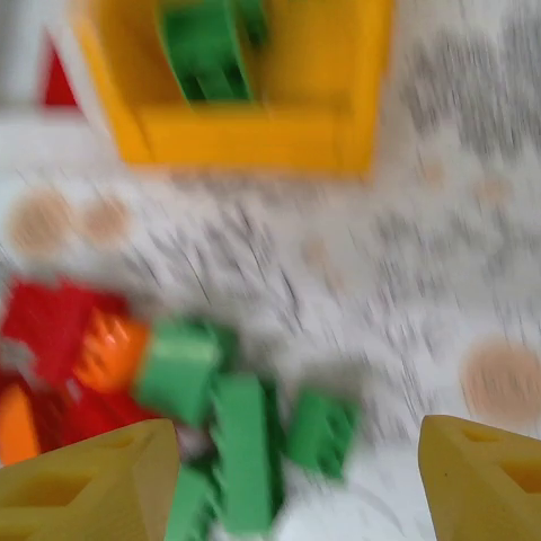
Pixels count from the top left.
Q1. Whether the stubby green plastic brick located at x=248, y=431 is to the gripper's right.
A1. no

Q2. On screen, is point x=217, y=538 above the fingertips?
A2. no

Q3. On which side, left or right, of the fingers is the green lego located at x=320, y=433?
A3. right

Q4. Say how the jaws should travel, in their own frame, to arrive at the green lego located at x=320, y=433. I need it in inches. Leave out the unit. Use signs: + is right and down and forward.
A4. (0.4, 2.5, 2.5)

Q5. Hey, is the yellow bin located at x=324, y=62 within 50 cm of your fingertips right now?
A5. yes

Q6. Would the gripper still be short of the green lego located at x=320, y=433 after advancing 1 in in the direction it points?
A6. yes

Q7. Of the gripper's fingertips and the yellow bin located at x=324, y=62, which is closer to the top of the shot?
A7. the yellow bin located at x=324, y=62

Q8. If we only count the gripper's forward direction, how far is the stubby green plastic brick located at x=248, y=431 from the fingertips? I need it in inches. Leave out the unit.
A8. 2.6

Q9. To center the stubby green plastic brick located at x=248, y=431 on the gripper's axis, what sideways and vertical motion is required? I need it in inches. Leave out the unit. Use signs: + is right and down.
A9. (-0.8, 2.6)

